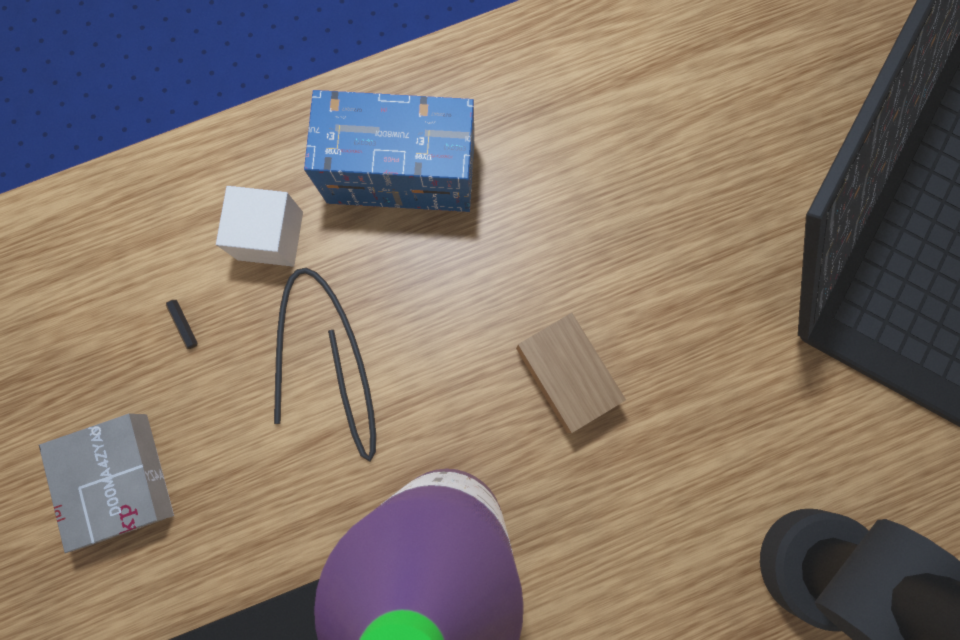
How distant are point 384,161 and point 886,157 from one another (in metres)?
0.362

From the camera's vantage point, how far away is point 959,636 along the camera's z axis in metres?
0.333

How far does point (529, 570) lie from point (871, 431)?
0.949 ft

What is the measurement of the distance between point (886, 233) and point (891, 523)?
0.245 m

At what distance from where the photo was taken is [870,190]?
476mm

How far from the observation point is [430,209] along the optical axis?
54.8cm

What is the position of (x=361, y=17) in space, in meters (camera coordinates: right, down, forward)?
(-0.284, -0.725, 1.586)

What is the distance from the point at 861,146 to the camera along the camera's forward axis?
0.372 meters

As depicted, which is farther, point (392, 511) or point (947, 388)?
point (947, 388)

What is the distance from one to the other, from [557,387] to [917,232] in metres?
0.320

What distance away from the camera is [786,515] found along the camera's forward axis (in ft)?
1.646

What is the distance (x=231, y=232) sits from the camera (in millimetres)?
497

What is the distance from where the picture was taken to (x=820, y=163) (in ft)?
1.823

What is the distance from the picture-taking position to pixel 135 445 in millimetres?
489

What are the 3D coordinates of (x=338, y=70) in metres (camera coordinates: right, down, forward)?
(-0.122, -0.215, 0.569)

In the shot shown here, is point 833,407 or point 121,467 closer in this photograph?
point 121,467

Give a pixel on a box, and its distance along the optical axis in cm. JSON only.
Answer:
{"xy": [105, 481], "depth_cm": 48.5}

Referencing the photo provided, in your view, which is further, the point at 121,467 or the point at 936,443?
the point at 936,443
